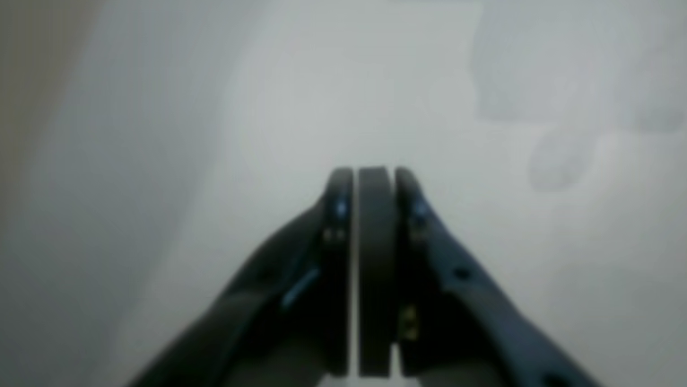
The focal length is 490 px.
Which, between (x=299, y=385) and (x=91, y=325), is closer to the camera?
(x=299, y=385)

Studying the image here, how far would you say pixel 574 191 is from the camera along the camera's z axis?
0.17 m

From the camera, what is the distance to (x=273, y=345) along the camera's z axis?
77mm

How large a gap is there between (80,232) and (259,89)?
3.68 inches

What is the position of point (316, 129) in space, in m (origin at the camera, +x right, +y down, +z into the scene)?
(-0.010, -0.024, 0.191)

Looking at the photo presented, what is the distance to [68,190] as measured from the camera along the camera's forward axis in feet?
0.68

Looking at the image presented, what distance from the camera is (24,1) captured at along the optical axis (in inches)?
8.76

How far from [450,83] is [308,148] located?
0.06m

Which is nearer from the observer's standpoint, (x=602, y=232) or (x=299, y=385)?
(x=299, y=385)

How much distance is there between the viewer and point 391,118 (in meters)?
0.19

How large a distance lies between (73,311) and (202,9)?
0.13 metres

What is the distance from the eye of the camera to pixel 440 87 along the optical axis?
184mm

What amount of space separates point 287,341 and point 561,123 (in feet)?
0.45

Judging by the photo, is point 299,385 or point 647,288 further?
point 647,288

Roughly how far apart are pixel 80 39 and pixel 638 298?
240 mm

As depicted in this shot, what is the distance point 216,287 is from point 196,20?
4.27 inches

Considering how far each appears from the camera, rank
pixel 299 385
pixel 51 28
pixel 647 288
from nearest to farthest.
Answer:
pixel 299 385, pixel 647 288, pixel 51 28

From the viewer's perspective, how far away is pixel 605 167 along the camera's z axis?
0.550 ft

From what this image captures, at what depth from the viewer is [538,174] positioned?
17.2 cm

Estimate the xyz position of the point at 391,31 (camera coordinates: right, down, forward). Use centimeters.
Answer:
(1.9, -6.2, 19.1)

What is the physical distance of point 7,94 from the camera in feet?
0.71

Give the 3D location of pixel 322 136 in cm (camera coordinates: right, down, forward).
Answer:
(-0.8, -2.2, 19.0)

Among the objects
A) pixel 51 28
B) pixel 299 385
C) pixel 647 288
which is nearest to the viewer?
pixel 299 385
